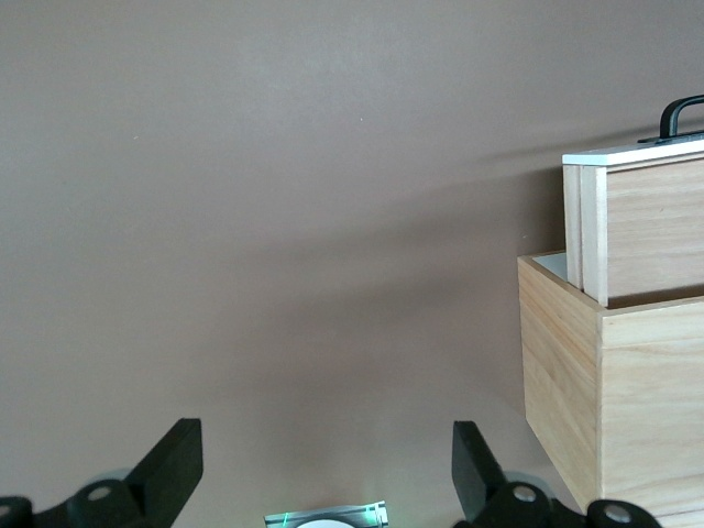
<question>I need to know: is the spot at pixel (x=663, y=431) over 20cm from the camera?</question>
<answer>yes</answer>
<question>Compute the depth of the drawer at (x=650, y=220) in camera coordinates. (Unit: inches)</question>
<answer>16.2in</answer>
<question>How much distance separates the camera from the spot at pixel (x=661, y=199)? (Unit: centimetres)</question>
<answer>40.3cm</answer>
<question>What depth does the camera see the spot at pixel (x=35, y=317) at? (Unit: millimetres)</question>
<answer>573mm</answer>
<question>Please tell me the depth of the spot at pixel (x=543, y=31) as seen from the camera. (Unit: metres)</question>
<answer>0.477m</answer>
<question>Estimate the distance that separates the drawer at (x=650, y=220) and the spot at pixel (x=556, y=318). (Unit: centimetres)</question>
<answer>13.4cm</answer>
